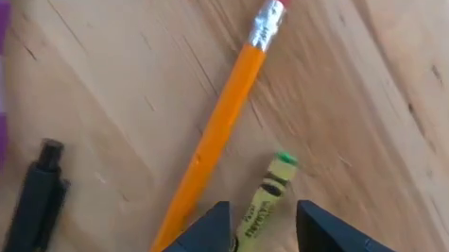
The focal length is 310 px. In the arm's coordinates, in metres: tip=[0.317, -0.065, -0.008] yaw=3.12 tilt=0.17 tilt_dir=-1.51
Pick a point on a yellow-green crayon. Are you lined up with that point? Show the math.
Yellow-green crayon: pixel (264, 208)
Going straight down, the gripper lands at: (262, 210)
Error right in the picture ≈ 0.000 m
Error up in the picture ≈ 0.001 m
Picture right, in the arm's axes = (cos(yaw), sin(yaw)) = (cos(3.12), sin(3.12)) = (-1.000, 0.022)
Picture up, in the arm's axes = (-sin(yaw), cos(yaw)) = (-0.022, -1.000)
Move = error right × picture right + error up × picture up = 0.000 × (-1.000, 0.022) + 0.001 × (-0.022, -1.000) = (0.000, -0.001) m
Target = tip + move = (0.317, -0.065) + (0.000, -0.001) = (0.317, -0.066) m
Length of the move = √(0.000² + (-0.001)²) = 0.001 m
Lined up (within 0.02 m)? 0.001 < 0.02, so yes
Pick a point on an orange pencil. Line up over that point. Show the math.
Orange pencil: pixel (221, 131)
Going straight down, the gripper lands at: (262, 210)
Error right in the picture ≈ -0.015 m
Error up in the picture ≈ 0.029 m
Picture right, in the arm's axes = (cos(yaw), sin(yaw)) = (cos(3.12), sin(3.12)) = (-1.000, 0.022)
Picture up, in the arm's axes = (-sin(yaw), cos(yaw)) = (-0.022, -1.000)
Move = error right × picture right + error up × picture up = -0.015 × (-1.000, 0.022) + 0.029 × (-0.022, -1.000) = (0.014, -0.029) m
Target = tip + move = (0.317, -0.065) + (0.014, -0.029) = (0.331, -0.094) m
Length of the move = √(0.014² + (-0.029)²) = 0.032 m
Lined up before moving (within 0.02 m)? 0.032 ≥ 0.02, so no
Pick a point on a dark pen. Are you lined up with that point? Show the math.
Dark pen: pixel (33, 208)
Going straight down, the gripper lands at: (262, 210)
Error right in the picture ≈ -0.080 m
Error up in the picture ≈ 0.002 m
Picture right, in the arm's axes = (cos(yaw), sin(yaw)) = (cos(3.12), sin(3.12)) = (-1.000, 0.022)
Picture up, in the arm's axes = (-sin(yaw), cos(yaw)) = (-0.022, -1.000)
Move = error right × picture right + error up × picture up = -0.080 × (-1.000, 0.022) + 0.002 × (-0.022, -1.000) = (0.080, -0.004) m
Target = tip + move = (0.317, -0.065) + (0.080, -0.004) = (0.397, -0.069) m
Length of the move = √(0.080² + (-0.004)²) = 0.080 m
Lined up (within 0.02 m)? 0.080 ≥ 0.02, so no
